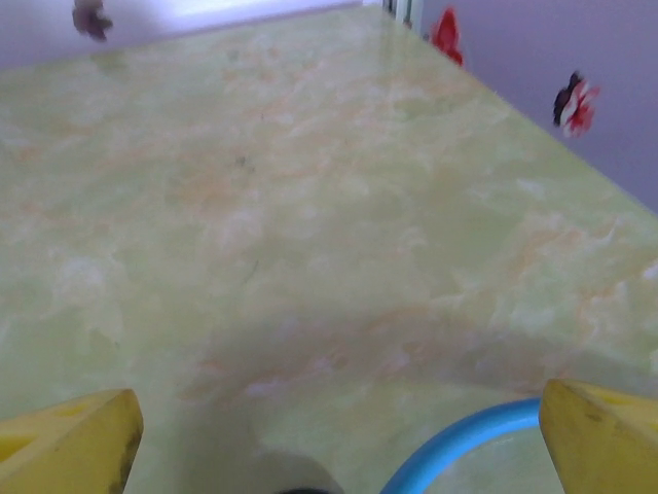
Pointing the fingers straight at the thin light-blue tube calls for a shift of 5.3cm to the right and 3.0cm down.
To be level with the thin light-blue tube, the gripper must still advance 2.3cm.
